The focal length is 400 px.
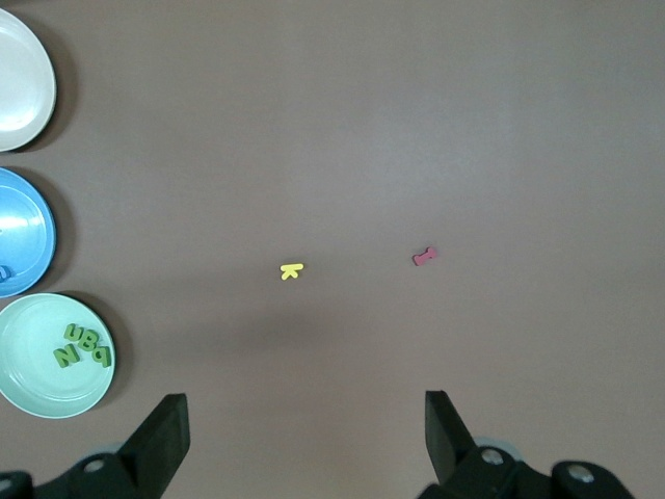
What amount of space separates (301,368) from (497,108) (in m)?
0.48

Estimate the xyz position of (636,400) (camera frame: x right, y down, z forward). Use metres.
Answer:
(0.467, 0.231, 0.616)

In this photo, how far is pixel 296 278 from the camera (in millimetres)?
609

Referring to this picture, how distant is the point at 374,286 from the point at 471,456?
502 mm

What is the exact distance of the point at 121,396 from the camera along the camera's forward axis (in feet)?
2.10

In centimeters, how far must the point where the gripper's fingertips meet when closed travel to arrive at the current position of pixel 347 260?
44.3

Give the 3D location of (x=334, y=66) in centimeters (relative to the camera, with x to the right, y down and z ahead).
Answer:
(-0.1, -26.5, 57.2)

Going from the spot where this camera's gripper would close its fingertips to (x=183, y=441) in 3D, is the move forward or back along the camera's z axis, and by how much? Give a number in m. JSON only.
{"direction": "back", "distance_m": 0.020}

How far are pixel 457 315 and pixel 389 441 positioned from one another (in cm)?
22.9

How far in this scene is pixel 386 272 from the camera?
604 millimetres

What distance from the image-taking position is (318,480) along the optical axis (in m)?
0.65

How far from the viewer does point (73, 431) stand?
648mm

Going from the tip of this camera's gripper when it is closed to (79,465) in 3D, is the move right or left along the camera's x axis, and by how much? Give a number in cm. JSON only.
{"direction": "left", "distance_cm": 5.5}

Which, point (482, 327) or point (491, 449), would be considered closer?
point (491, 449)

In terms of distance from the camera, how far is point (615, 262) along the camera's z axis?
1.943ft

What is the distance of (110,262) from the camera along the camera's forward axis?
24.20 inches

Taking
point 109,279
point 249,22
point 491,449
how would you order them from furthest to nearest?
1. point 109,279
2. point 249,22
3. point 491,449

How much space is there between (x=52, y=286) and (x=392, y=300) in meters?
0.53

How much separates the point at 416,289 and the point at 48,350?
0.58 m

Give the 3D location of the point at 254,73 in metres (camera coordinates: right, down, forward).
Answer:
(-0.116, -0.256, 0.576)

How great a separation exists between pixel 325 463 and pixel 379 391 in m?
0.15

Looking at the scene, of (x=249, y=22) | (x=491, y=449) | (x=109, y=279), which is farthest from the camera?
(x=109, y=279)

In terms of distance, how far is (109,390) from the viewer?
2.093 feet

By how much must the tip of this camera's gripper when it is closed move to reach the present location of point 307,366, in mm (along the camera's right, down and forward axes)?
(-32, 119, 460)

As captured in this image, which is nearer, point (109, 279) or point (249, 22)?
point (249, 22)

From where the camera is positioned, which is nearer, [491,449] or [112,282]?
[491,449]

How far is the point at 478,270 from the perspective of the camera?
59.9cm
